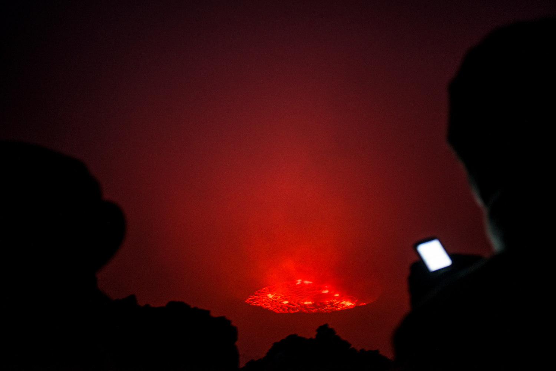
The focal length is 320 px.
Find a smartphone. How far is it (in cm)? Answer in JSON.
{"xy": [432, 254], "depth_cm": 70.7}
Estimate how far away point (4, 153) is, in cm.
57.1
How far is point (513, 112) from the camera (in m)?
0.401
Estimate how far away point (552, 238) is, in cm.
34.2
